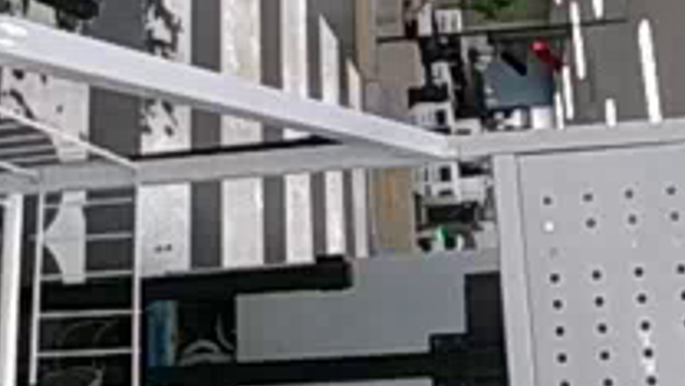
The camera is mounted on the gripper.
From where the picture was taken, pixel <601, 235> is about 428mm away.
Looking through the camera, pixel <278, 308> is about 2268mm away.
Pixel <541, 295> and pixel <601, 235> sit about 51mm from each other.
